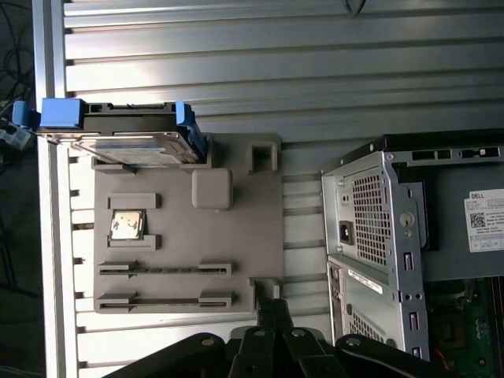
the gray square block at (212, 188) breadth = 1.1 inches
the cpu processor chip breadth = 1.4 inches
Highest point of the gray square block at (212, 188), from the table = 5.7 inches
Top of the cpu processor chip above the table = 0.8 inches
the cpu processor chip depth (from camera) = 13.7 inches
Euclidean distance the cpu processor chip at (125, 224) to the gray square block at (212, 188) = 6.7 inches
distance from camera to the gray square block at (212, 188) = 8.8 inches
